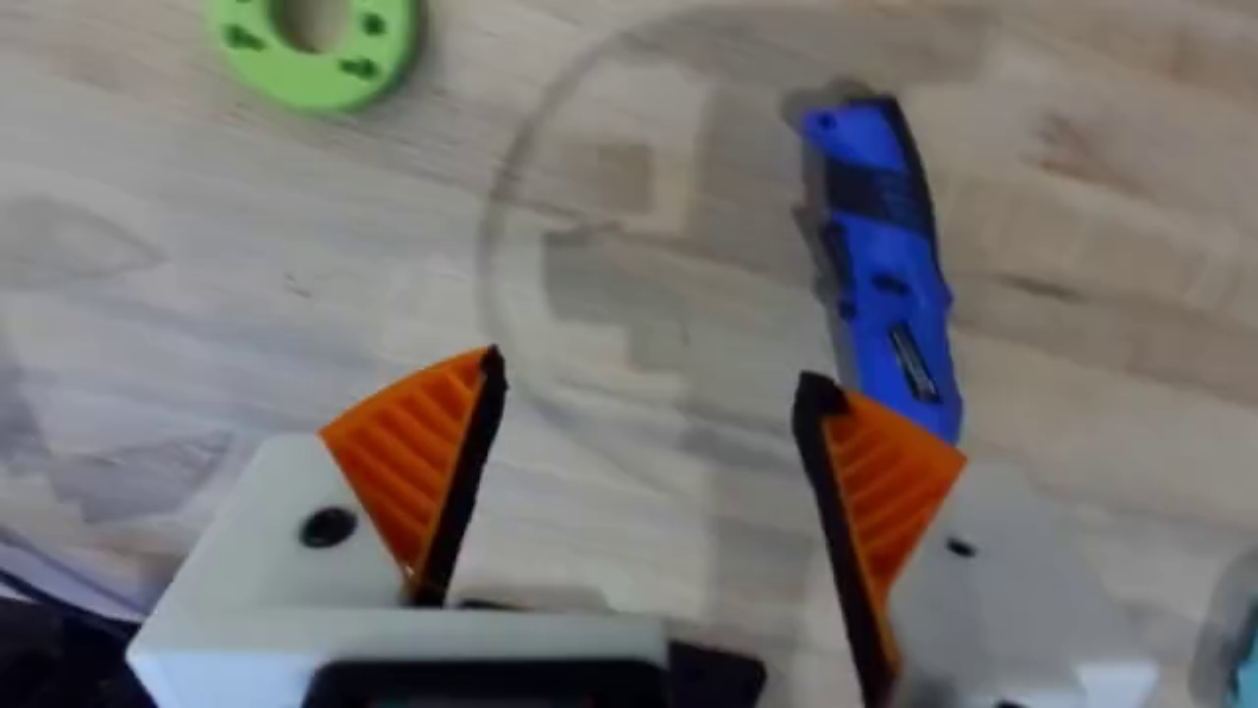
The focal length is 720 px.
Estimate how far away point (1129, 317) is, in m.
0.39
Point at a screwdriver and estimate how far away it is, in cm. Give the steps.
Pixel: (879, 266)
Edges: (840, 284), (938, 263)
Size in the image = √((938 - 840)² + (284 - 263)²) = 100 px
Physical size ≈ 4.6 cm
Depth = focal length · physical size / size in the image = 720 · 4.6 / 100 = 33.1 cm
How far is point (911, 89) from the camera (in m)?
0.35
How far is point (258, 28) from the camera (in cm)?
31.5
